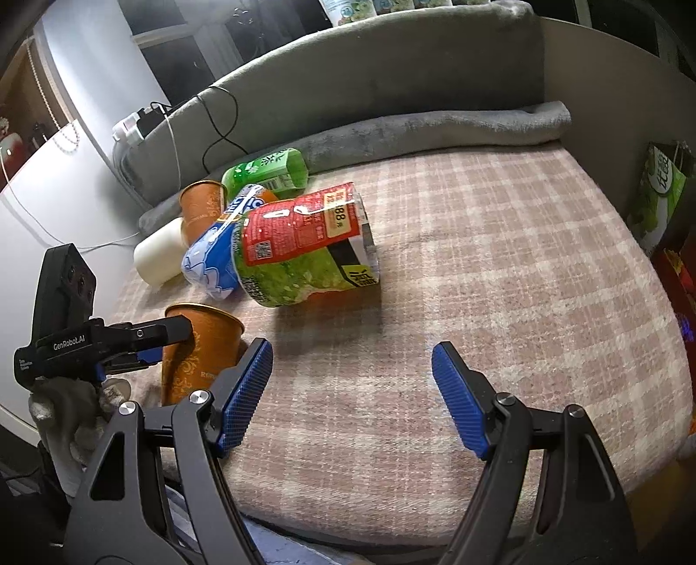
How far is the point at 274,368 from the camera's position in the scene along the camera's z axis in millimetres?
196

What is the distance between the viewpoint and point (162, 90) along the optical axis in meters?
0.54

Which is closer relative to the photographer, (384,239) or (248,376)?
(248,376)

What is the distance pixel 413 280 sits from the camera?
205mm

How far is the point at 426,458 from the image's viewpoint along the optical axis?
4.87 inches

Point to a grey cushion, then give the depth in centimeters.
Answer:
[391,87], 29.7 centimeters

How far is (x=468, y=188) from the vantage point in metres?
0.25

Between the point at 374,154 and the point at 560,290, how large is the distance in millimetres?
281

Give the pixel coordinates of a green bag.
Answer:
(656, 195)

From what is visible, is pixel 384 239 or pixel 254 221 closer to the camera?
pixel 254 221

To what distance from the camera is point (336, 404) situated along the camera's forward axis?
0.533ft

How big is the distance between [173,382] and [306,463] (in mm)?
109

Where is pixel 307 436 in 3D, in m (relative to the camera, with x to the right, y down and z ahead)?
(-0.028, 0.108, 0.154)

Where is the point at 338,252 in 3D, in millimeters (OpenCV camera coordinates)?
(-7, -14, 170)

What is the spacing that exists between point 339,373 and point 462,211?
0.599ft

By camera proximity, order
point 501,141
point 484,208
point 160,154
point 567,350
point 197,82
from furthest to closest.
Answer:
1. point 197,82
2. point 160,154
3. point 501,141
4. point 484,208
5. point 567,350

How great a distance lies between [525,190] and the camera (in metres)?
0.22

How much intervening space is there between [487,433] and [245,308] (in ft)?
0.78

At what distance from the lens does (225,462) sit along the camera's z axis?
0.15 m
